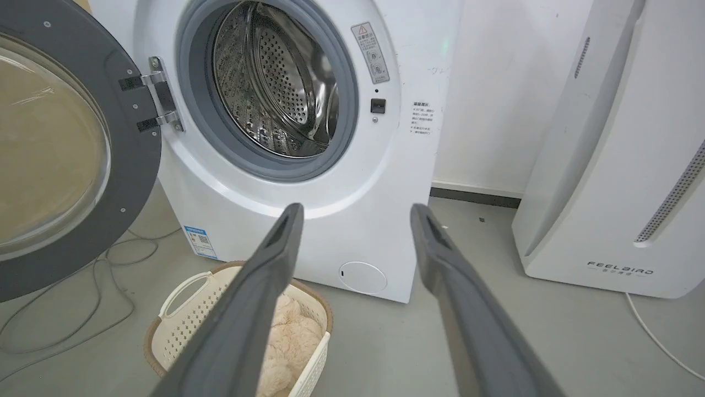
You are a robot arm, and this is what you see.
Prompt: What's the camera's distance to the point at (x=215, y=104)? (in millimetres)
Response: 565 mm.

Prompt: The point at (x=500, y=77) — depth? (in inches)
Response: 30.3 in.

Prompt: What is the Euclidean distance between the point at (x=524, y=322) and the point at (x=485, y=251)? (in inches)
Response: 9.1 in.

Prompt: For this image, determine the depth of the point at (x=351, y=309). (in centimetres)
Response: 66.3 cm.

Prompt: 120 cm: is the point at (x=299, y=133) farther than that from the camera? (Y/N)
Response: N.

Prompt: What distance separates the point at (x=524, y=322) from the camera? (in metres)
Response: 0.625 m.

